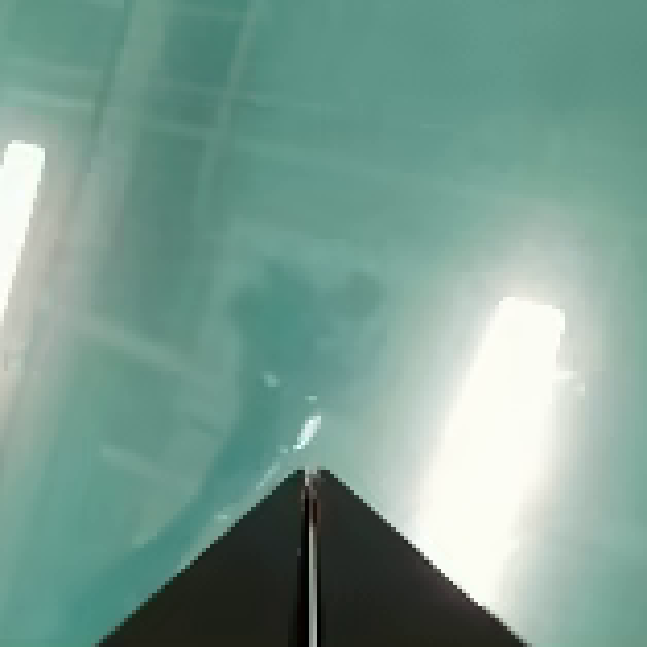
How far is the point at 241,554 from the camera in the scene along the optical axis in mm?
127

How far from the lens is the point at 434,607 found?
0.11 m

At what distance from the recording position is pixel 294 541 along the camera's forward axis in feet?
0.44

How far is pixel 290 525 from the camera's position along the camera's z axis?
0.14m

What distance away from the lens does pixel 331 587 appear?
0.13 meters
